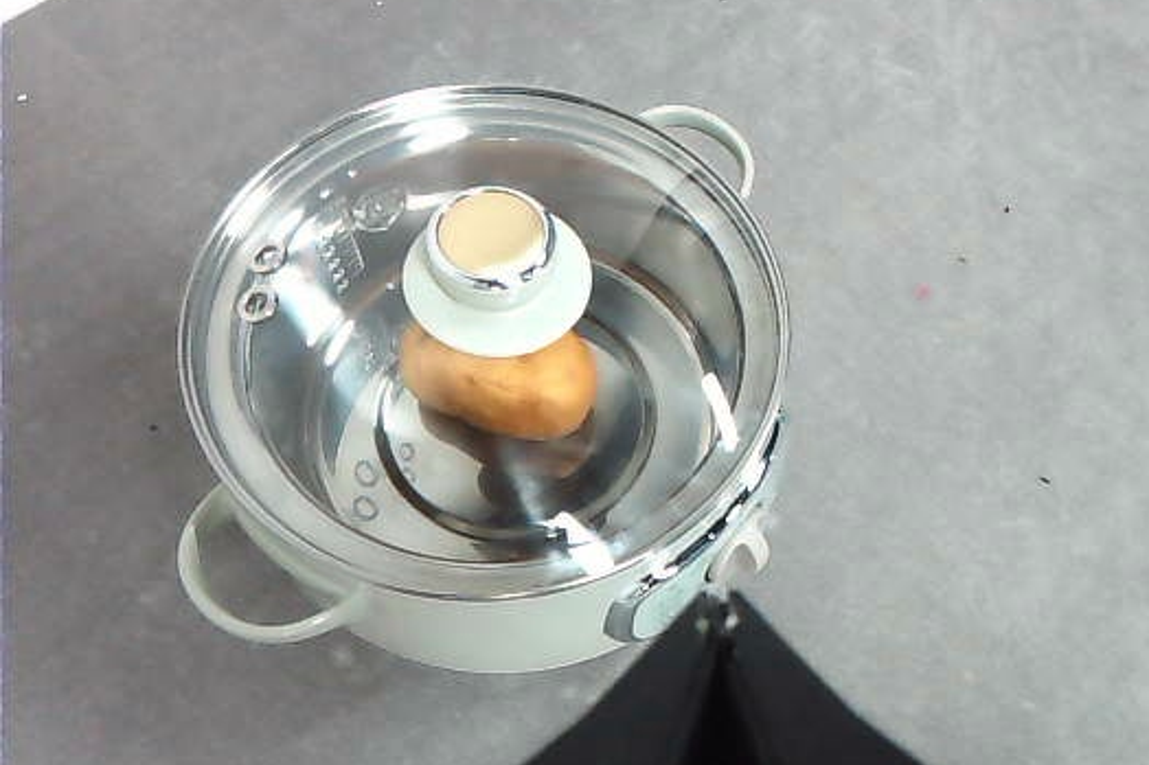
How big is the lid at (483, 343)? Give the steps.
True size ≈ 23.8 cm
Opposite edges: (183, 343), (786, 343)
Apparent size = 786 − 183 = 603 px
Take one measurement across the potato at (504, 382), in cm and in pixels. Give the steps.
True size ≈ 8.7 cm
Opposite edges: (404, 377), (594, 388)
Apparent size = √((594 − 404)² + (388 − 377)²) = 190 px
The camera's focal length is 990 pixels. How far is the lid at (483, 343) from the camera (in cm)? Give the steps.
Depth = focal length × true size ÷ apparent size = 990 × 23.8 ÷ 603 = 39.1 cm
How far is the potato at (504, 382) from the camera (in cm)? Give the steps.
Depth = focal length × true size ÷ apparent size = 990 × 8.7 ÷ 190 = 45.3 cm
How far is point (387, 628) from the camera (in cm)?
40.1
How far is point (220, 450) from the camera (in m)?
0.371
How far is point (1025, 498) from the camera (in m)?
0.551
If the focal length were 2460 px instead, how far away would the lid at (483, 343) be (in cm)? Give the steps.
Depth = focal length × true size ÷ apparent size = 2460 × 23.8 ÷ 603 = 97.1 cm
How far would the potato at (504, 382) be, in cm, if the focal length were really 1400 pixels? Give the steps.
Depth = focal length × true size ÷ apparent size = 1400 × 8.7 ÷ 190 = 64.1 cm
